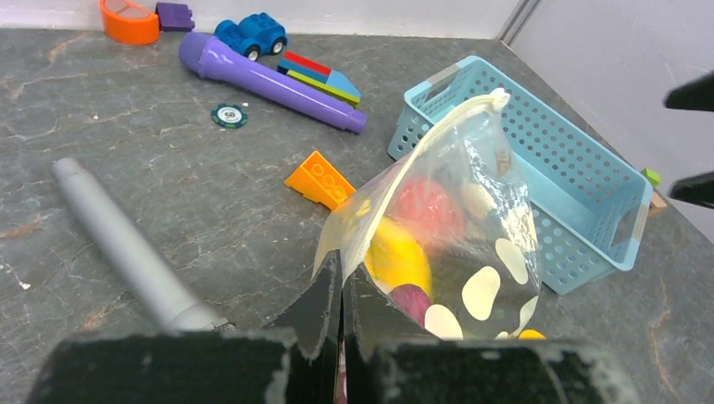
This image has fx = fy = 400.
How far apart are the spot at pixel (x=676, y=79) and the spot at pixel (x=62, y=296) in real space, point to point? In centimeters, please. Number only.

89.8

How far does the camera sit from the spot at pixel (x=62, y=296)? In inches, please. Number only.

11.3

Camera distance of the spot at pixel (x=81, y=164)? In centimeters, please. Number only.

33.9

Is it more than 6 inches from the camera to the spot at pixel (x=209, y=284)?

Yep.

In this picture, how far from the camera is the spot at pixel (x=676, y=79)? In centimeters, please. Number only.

68.5

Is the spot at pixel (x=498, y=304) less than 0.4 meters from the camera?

Yep.

